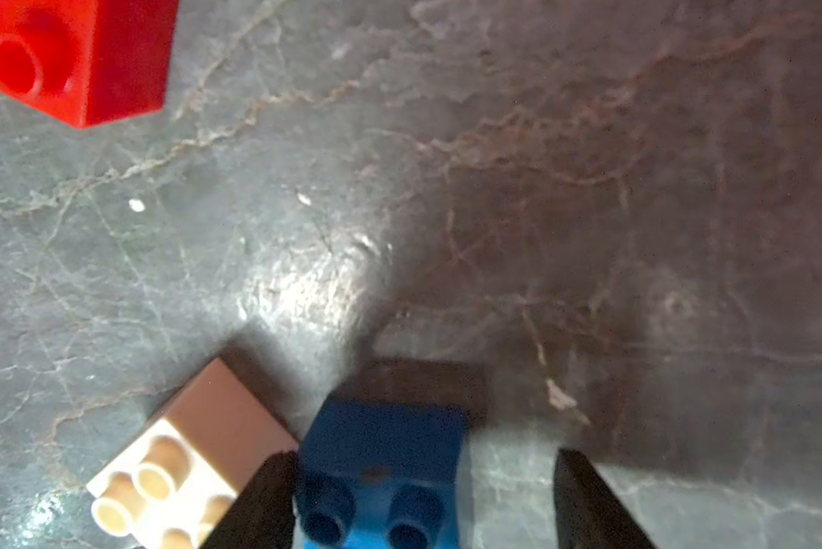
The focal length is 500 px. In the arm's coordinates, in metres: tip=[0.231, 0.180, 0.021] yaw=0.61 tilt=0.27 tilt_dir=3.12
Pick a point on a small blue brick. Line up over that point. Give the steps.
Small blue brick: at (384, 489)
Where the gripper would land: (422, 487)
Gap right in the image: about -0.006 m
Gap up in the image: about 0.002 m
Image right, in the arm's axes = (cos(yaw), sin(yaw)) = (cos(0.61), sin(0.61)) = (0.820, 0.573)
Image up, in the arm's axes = (-sin(yaw), cos(yaw)) = (-0.573, 0.820)
Move = gap right * image right + gap up * image up = -0.006 * (0.820, 0.573) + 0.002 * (-0.573, 0.820) = (-0.006, -0.002) m
New position = tip + move = (0.231, 0.180) + (-0.006, -0.002) = (0.225, 0.178) m
Distance to move = sqrt((-0.006)^2 + (-0.002)^2) = 0.006 m
Lined up to begin with (within 0.02 m)? 0.006 < 0.02, so yes
